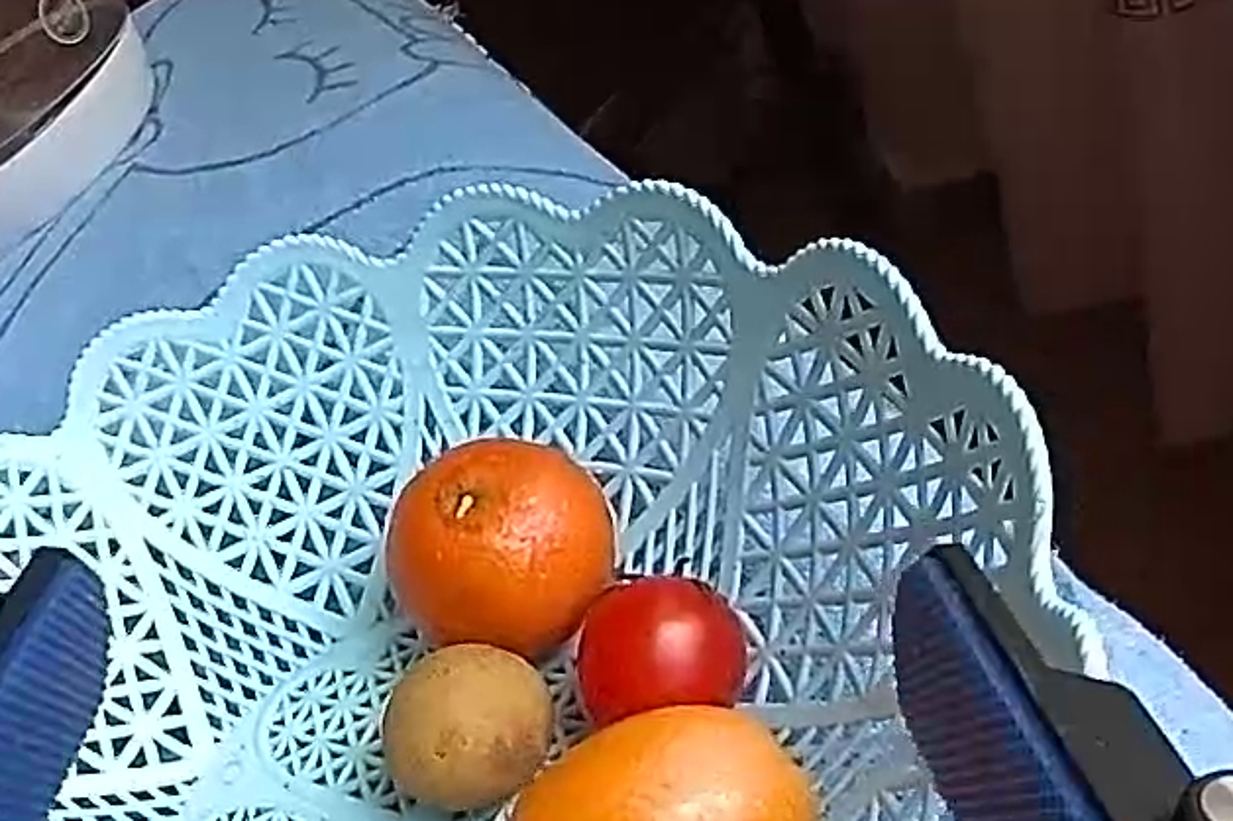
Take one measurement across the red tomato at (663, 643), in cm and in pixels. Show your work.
True size ≈ 2.6 cm
Edge pixels: (578, 657), (742, 631)
Apparent size = sqrt((742 - 578)^2 + (657 - 631)^2) = 166 px
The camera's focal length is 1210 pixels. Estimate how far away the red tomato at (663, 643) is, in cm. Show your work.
Depth = focal length * true size / apparent size = 1210 * 2.6 / 166 = 19.0 cm
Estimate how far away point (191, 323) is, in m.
0.244
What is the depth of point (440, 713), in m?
0.176
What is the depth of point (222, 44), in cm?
51.0
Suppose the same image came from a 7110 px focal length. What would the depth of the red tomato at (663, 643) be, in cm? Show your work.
Depth = focal length * true size / apparent size = 7110 * 2.6 / 166 = 111.4 cm
